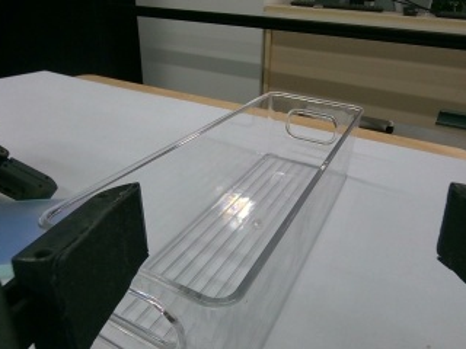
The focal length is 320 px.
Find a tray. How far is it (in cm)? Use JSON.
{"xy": [241, 183], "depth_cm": 30.4}
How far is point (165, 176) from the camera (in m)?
0.205
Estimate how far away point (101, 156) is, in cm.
34.0
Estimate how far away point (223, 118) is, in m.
0.255
